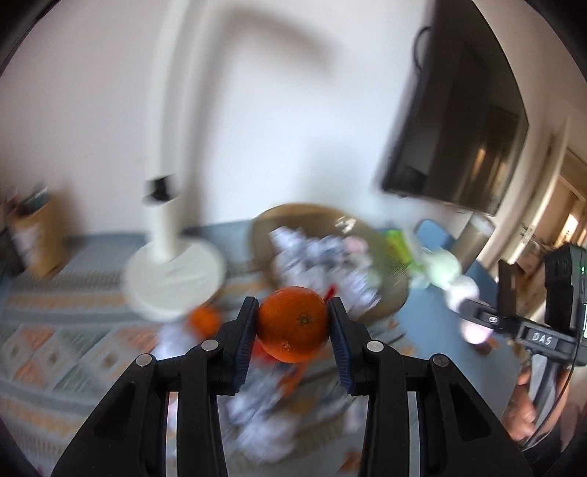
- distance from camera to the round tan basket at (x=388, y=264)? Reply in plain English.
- Roughly 38.5 centimeters from the viewpoint.
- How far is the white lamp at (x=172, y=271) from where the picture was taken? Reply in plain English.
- I'd say 29.3 centimeters.
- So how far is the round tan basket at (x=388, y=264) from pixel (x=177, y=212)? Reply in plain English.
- About 36.1 centimeters apart.
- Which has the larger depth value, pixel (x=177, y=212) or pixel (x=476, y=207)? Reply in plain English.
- Pixel (x=476, y=207) lies farther out.
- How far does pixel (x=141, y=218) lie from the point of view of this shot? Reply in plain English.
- Depth: 32.5 centimeters.
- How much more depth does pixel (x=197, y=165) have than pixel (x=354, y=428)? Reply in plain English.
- Close to 14.5 centimeters.
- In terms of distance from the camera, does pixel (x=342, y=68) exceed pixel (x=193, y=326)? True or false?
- true
